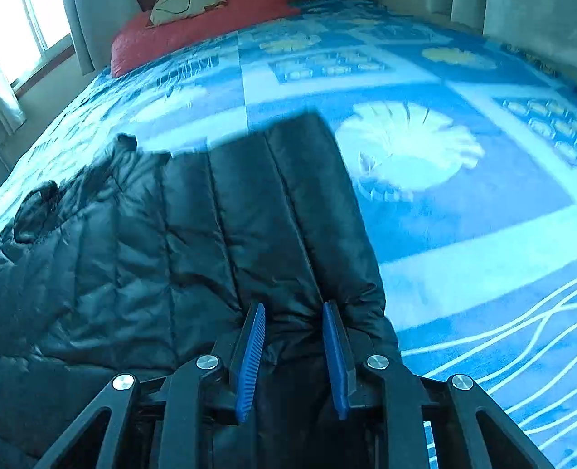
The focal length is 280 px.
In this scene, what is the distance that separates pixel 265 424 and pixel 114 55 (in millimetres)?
1400

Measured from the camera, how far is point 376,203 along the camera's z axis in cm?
17.3

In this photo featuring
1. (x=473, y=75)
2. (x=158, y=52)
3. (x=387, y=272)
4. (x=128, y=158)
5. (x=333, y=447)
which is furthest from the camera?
(x=158, y=52)

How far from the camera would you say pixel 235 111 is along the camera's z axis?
0.293 metres

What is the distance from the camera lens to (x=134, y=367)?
112 mm

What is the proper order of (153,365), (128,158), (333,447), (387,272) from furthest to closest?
1. (128,158)
2. (387,272)
3. (153,365)
4. (333,447)

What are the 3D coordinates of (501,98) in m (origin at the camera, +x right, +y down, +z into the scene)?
(0.262, -0.171, 0.239)

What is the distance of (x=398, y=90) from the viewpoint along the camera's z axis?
0.886ft

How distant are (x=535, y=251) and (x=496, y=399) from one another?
0.096 m

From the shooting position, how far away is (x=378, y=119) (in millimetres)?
234

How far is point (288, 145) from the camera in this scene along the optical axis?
16.8cm

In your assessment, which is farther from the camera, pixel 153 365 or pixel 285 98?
pixel 285 98

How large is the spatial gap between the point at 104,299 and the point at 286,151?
0.144 meters

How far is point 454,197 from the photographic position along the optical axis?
0.533ft

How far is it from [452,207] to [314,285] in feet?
0.352

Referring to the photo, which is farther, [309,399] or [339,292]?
[339,292]

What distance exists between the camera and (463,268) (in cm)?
13.1

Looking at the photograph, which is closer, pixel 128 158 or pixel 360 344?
pixel 360 344

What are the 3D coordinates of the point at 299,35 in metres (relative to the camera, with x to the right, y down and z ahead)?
(0.024, -0.478, 0.546)

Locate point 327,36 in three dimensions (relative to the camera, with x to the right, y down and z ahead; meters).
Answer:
(0.083, -0.430, 0.493)

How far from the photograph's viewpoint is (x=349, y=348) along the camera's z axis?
0.272 feet

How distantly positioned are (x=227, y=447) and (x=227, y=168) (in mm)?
158

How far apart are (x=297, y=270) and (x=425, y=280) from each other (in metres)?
0.068
